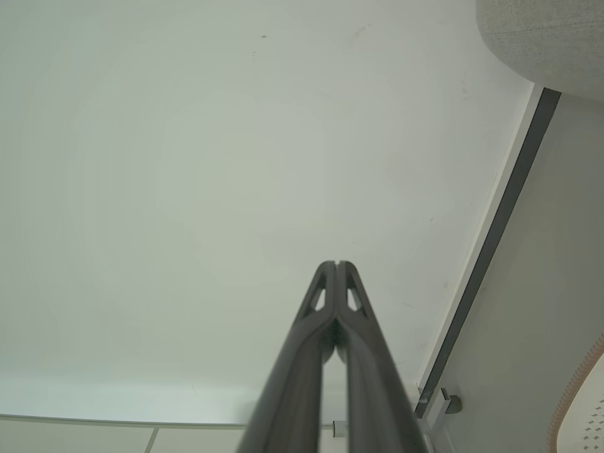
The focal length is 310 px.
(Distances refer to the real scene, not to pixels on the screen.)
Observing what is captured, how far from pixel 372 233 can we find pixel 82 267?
0.732 metres

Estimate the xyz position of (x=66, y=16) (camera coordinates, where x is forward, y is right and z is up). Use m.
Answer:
(0.572, -0.400, 0.357)

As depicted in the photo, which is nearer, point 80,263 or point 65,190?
point 65,190

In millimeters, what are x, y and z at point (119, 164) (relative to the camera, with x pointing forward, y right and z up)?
(697, -378, 128)

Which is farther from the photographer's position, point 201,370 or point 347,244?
point 201,370

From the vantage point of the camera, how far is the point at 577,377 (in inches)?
13.13

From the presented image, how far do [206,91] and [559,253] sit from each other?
75.6 cm

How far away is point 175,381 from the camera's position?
104.0 cm

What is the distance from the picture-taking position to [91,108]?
0.646 meters

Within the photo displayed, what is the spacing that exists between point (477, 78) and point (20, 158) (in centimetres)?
94.2

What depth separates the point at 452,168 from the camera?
662 millimetres

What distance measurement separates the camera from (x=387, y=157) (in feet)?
2.166

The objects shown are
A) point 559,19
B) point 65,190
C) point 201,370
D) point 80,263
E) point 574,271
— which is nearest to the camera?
point 559,19

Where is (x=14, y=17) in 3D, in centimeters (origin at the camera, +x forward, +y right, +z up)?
(57.3, -49.3, 35.9)

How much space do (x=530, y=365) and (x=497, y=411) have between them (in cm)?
18.7

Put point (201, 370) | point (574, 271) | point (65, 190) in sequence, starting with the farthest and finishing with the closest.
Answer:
point (201, 370), point (65, 190), point (574, 271)

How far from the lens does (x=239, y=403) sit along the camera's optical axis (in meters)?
1.101

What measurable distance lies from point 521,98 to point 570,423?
0.590m

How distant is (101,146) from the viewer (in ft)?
2.235

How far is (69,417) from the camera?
1.158 meters

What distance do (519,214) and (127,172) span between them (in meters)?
0.886

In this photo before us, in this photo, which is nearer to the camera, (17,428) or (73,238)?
(73,238)

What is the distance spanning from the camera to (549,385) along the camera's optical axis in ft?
1.736
